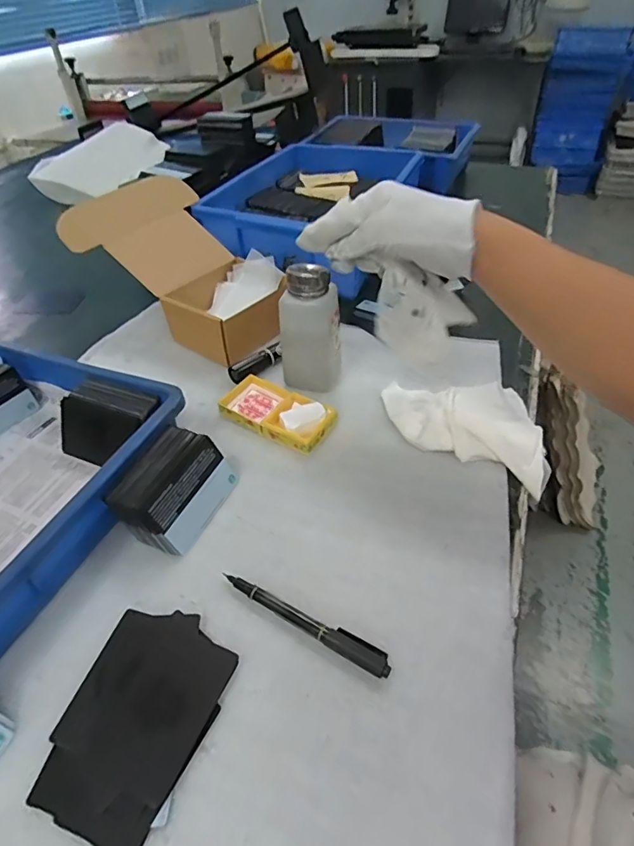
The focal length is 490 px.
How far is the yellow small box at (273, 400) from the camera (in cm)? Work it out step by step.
Edge pixels: (225, 394), (327, 435)
Actual size ≈ 10.7 cm
Size in pixels = √((327 − 225)² + (435 − 394)²) = 110 px
Depth = focal length × actual size ÷ size in pixels = 490 × 10.7 ÷ 110 = 47.7 cm
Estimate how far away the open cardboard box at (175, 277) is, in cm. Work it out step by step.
Edge pixels: (100, 196), (271, 341)
Actual size ≈ 26.2 cm
Size in pixels = √((271 − 100)² + (341 − 196)²) = 224 px
Depth = focal length × actual size ÷ size in pixels = 490 × 26.2 ÷ 224 = 57.3 cm
